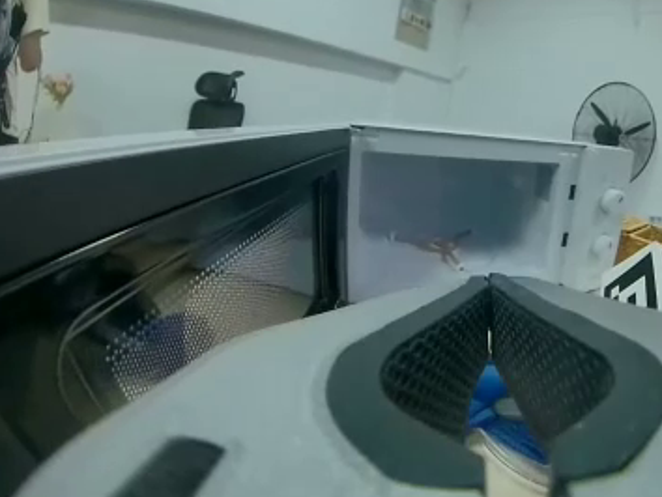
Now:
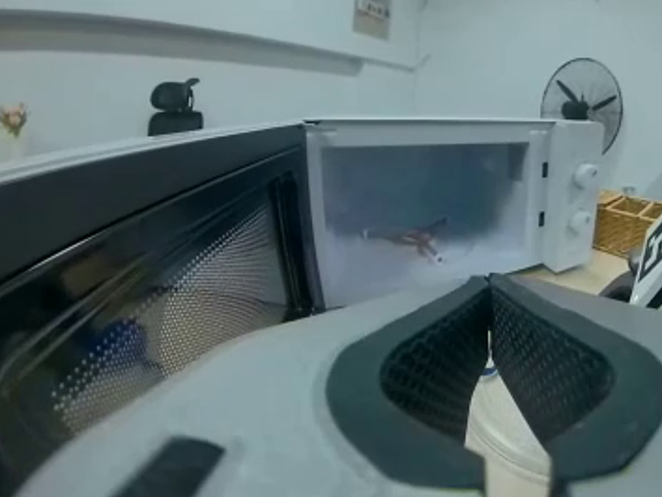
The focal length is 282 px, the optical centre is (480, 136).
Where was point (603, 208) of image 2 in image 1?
[626, 235]
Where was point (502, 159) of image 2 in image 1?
[531, 178]
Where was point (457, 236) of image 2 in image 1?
[480, 248]
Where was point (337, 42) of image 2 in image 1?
[379, 48]
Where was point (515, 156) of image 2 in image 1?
[544, 175]
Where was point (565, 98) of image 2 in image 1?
[598, 121]
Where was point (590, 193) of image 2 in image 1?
[614, 218]
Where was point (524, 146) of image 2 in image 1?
[554, 167]
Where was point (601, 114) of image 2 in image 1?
[633, 140]
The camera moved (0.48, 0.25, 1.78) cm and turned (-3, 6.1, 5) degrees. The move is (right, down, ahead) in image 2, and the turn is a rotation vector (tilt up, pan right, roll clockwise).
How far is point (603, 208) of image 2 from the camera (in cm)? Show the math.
In image 1: (626, 235)
Lens distortion: too large to triangulate
Depth ≈ 51.9 cm
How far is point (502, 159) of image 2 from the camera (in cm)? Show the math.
In image 1: (531, 178)
Lens distortion: small
With the camera's turn undone = (531, 178) rotated by (3, -6.1, -5) degrees = (503, 159)
Shift in x = 503 - 502 = 1 px, too small to triangulate
Depth ≈ 48.6 cm
